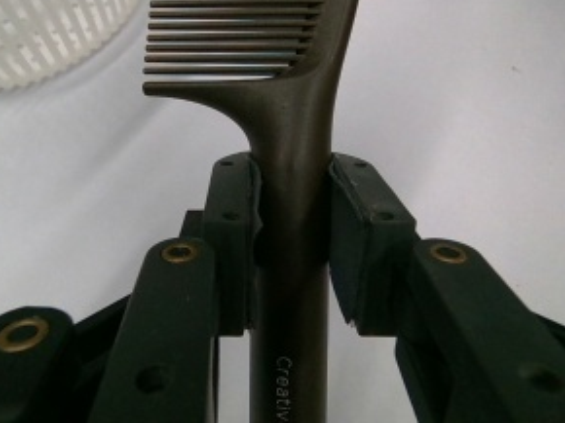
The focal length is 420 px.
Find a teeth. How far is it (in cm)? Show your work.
Position in the image: (236, 4)
Edges: (150, 16), (316, 16)
Apparent size = 316 - 150 = 166 px
Physical size ≈ 3.5 cm
Depth = focal length * physical size / apparent size = 420 * 3.5 / 166 = 8.9 cm
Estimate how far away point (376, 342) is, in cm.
15.9
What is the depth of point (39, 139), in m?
0.185
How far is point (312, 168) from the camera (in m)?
0.094
